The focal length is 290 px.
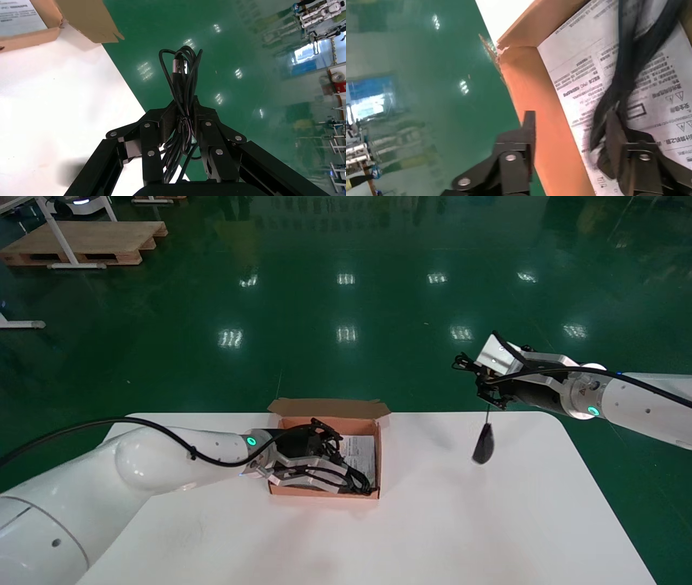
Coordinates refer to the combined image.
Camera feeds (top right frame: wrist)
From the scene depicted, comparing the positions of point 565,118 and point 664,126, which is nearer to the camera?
point 664,126

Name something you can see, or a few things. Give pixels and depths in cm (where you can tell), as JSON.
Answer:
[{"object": "coiled black cable", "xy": [641, 46]}, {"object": "printed white leaflet", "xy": [676, 111], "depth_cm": 20.0}]

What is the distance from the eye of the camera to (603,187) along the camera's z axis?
0.28m

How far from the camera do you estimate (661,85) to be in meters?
0.21

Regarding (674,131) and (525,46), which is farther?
(525,46)

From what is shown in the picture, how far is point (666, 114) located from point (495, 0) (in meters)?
0.23

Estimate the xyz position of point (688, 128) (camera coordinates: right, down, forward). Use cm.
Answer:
(12.5, 2.2, 19.6)

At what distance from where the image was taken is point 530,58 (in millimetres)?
293

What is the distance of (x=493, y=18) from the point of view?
0.35m

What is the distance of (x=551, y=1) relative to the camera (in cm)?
22.7

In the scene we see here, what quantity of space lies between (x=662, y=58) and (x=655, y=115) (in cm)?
4.6

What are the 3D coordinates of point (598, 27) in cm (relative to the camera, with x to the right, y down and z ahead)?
(6.8, -6.0, 23.8)

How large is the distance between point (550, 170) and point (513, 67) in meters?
0.11

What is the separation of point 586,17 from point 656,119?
4.14 inches

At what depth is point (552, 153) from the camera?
27.6 cm

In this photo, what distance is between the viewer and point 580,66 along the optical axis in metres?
0.26

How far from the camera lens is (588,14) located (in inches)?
9.57
